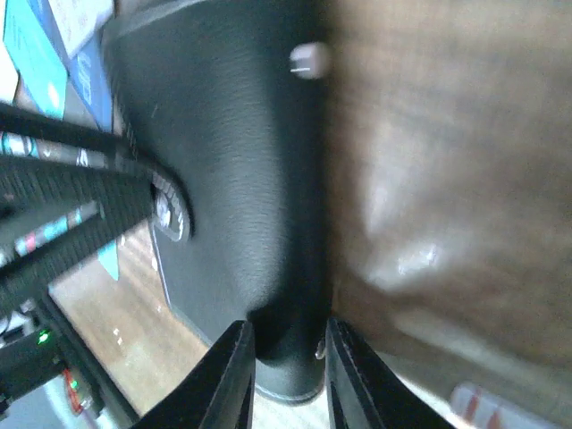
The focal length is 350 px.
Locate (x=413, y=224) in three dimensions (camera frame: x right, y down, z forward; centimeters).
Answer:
(2.7, 0.2, 7.4)

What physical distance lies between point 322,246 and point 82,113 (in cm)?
14.7

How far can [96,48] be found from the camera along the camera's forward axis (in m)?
0.139

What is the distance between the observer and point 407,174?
0.234ft

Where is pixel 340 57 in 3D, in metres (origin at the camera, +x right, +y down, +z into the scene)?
(0.012, -0.033, 0.073)

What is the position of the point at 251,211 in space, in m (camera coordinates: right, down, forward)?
(-0.008, -0.001, 0.085)

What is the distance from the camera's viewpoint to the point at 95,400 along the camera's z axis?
38.1 centimetres

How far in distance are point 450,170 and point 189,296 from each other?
0.305 ft

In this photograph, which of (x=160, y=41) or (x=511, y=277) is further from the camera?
(x=160, y=41)

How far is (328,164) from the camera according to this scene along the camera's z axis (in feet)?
0.274

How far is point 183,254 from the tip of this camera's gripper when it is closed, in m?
0.045

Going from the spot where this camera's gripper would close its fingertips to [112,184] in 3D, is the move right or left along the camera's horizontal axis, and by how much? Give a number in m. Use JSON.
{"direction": "left", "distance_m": 0.050}

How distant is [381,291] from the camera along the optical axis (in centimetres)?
8.5

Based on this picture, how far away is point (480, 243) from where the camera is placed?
66 millimetres

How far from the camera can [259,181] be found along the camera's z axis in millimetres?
81

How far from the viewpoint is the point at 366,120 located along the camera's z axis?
7.3 cm

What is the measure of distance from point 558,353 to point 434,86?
0.054 m

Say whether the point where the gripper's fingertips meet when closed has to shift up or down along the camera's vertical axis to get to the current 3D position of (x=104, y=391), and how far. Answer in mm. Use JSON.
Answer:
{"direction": "down", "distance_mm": 153}

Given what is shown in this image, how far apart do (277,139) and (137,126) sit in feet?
0.180

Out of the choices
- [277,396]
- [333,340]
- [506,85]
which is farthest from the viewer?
[277,396]

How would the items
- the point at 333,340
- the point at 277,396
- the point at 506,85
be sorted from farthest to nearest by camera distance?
the point at 277,396 > the point at 333,340 > the point at 506,85

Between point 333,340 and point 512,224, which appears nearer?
point 512,224

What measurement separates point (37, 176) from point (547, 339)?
117 mm

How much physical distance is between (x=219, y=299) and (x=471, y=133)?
8.1cm

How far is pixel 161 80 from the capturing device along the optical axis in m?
0.091

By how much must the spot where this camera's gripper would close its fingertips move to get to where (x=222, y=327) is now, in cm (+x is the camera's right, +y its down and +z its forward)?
(-2.1, 0.2, 1.6)

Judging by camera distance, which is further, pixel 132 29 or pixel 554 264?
pixel 132 29
